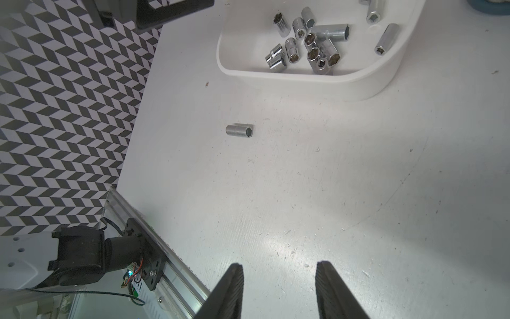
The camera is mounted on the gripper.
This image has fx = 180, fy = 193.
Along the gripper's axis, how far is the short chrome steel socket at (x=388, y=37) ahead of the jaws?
About 15.9 centimeters along the axis.
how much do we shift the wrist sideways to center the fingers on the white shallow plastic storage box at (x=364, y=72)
Looks like 7.5 centimeters right.
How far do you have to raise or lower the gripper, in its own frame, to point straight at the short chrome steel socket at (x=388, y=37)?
Estimate: 11.6 centimeters up.
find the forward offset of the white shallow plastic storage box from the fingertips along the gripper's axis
That'd be 9.8 centimeters.
